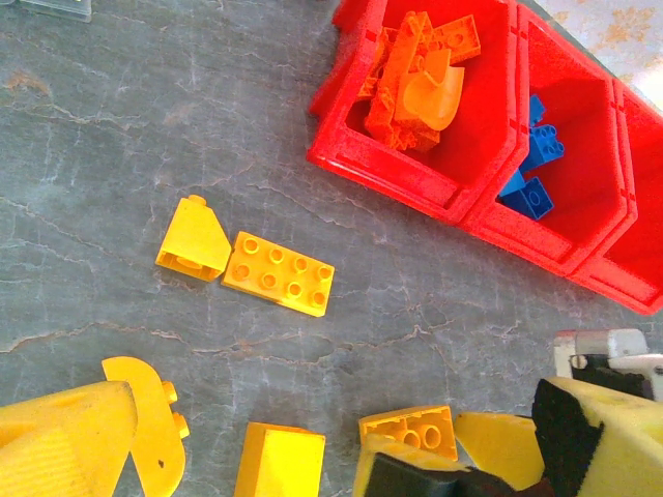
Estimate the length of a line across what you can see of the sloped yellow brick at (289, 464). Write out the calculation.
Physical size ≈ 4.1 cm
Endpoints: (241, 459), (322, 468)
Apparent size = √((322 - 241)² + (468 - 459)²) = 81 px
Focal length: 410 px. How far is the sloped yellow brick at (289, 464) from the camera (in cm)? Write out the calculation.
Depth = focal length · physical size / apparent size = 410 · 4.1 / 81 = 20.8 cm
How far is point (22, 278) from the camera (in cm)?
18.8
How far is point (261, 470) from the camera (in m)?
0.186
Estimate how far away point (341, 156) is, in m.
0.250
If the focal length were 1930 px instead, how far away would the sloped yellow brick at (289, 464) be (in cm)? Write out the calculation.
Depth = focal length · physical size / apparent size = 1930 · 4.1 / 81 = 97.7 cm
